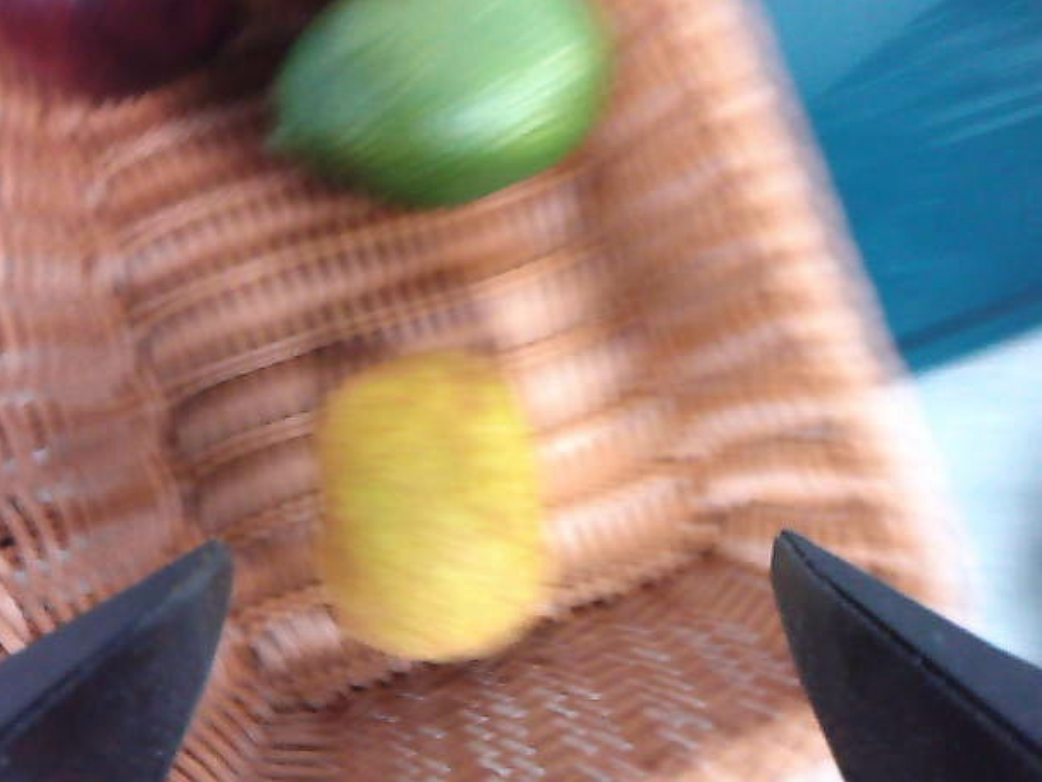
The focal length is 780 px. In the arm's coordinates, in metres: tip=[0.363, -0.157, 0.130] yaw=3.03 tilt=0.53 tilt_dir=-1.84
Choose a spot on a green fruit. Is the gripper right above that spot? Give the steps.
Green fruit: pixel (442, 78)
Where the gripper would land: (489, 540)
Gap right in the image ≈ -0.012 m
Gap up in the image ≈ 0.104 m
Image right, in the arm's axes = (cos(yaw), sin(yaw)) = (cos(3.03), sin(3.03)) = (-0.994, 0.111)
Image up, in the arm's axes = (-sin(yaw), cos(yaw)) = (-0.111, -0.994)
Move = gap right * image right + gap up * image up = -0.012 * (-0.994, 0.111) + 0.104 * (-0.111, -0.994) = (0.000, -0.105) m
Goal = tip + move = (0.363, -0.157) + (0.000, -0.105) = (0.363, -0.262) m
Length of the move = sqrt(0.000^2 + (-0.105)^2) = 0.105 m
Lined up (within 0.02 m)? 0.105 >= 0.02, so no
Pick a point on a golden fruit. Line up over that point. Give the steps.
Golden fruit: pixel (432, 507)
Where the gripper would land: (489, 540)
Gap right in the image ≈ -0.013 m
Gap up in the image ≈ 0.008 m
Image right, in the arm's axes = (cos(yaw), sin(yaw)) = (cos(3.03), sin(3.03)) = (-0.994, 0.111)
Image up, in the arm's axes = (-sin(yaw), cos(yaw)) = (-0.111, -0.994)
Move = gap right * image right + gap up * image up = -0.013 * (-0.994, 0.111) + 0.008 * (-0.111, -0.994) = (0.012, -0.009) m
Goal = tip + move = (0.363, -0.157) + (0.012, -0.009) = (0.375, -0.166) m
Length of the move = sqrt(0.012^2 + (-0.009)^2) = 0.015 m
Lined up to begin with (within 0.02 m)? 0.015 < 0.02, so yes
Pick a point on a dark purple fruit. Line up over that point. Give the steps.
Dark purple fruit: pixel (98, 16)
Where the gripper would land: (489, 540)
Gap right in the image ≈ -0.087 m
Gap up in the image ≈ 0.114 m
Image right, in the arm's axes = (cos(yaw), sin(yaw)) = (cos(3.03), sin(3.03)) = (-0.994, 0.111)
Image up, in the arm's axes = (-sin(yaw), cos(yaw)) = (-0.111, -0.994)
Move = gap right * image right + gap up * image up = -0.087 * (-0.994, 0.111) + 0.114 * (-0.111, -0.994) = (0.074, -0.123) m
Goal = tip + move = (0.363, -0.157) + (0.074, -0.123) = (0.437, -0.280) m
Length of the move = sqrt(0.074^2 + (-0.123)^2) = 0.144 m
Lined up to begin with (within 0.02 m)? 0.144 >= 0.02, so no
